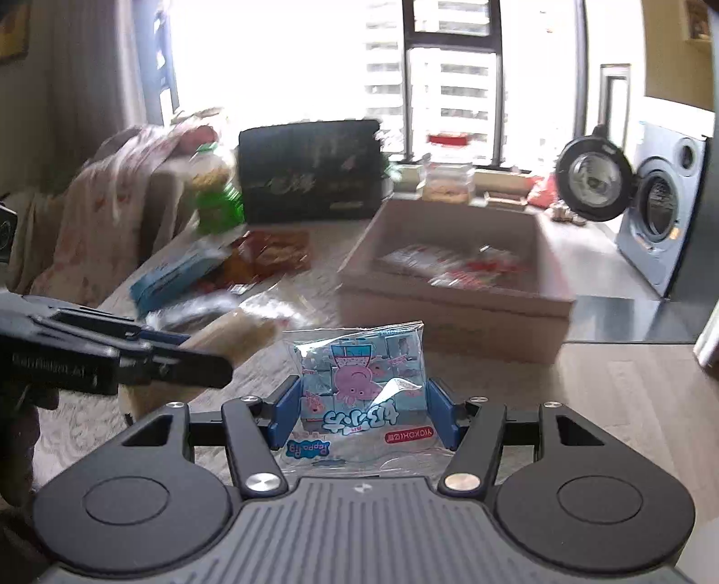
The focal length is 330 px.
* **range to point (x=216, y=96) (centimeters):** 242.4
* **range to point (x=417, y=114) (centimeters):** 228.4
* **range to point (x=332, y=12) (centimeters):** 193.5
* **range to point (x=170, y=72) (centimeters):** 223.7
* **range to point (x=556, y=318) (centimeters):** 23.6
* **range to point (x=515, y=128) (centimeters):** 218.1
